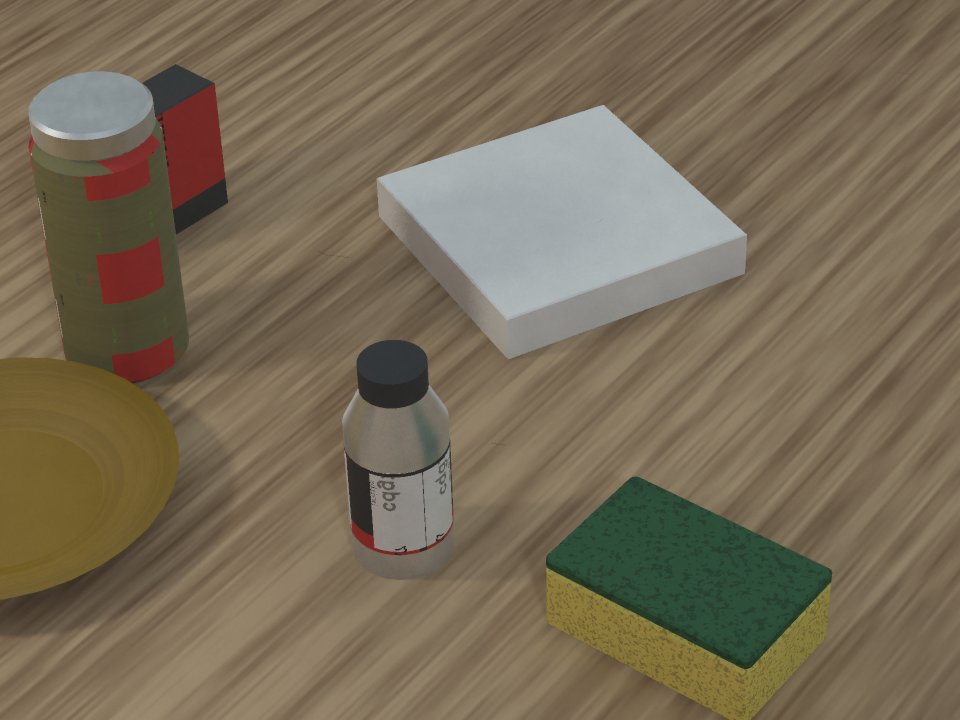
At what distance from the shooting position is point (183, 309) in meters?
1.15

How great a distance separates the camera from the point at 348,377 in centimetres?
115.1

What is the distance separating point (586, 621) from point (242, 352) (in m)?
0.26

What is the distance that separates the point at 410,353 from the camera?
1.00m

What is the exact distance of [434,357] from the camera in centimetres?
116.1

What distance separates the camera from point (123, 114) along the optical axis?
1.07m

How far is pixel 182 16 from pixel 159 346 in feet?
1.15

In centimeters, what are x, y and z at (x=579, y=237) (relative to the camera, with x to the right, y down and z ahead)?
(5.0, -6.2, 119.3)

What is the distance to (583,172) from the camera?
4.061ft

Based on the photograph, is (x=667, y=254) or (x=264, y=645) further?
(x=667, y=254)

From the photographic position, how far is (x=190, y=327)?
118.5cm

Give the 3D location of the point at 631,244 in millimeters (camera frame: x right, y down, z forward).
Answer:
(76, -58, 1187)

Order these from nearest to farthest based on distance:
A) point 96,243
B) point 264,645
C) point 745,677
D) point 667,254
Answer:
point 745,677 < point 264,645 < point 96,243 < point 667,254

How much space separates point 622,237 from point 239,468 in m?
0.23

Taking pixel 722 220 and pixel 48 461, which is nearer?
pixel 48 461

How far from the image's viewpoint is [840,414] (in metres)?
1.12

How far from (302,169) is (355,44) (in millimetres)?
132

